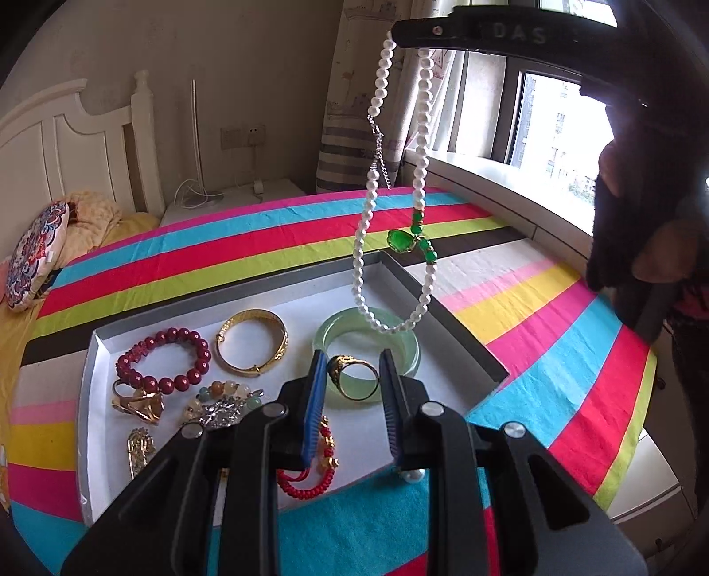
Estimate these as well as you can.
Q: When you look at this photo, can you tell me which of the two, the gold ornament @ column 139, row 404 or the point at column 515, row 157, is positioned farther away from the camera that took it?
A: The more distant is the point at column 515, row 157.
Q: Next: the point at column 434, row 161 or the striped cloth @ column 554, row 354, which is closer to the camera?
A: The striped cloth @ column 554, row 354, by the look of it.
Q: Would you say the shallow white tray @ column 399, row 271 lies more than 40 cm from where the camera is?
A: No
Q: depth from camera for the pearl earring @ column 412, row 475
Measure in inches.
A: About 5.1 in from the camera.
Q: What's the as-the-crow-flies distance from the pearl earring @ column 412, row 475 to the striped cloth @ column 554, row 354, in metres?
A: Roughly 0.194 m in a straight line.
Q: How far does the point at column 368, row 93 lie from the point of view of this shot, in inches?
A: It's about 26.9 in away.
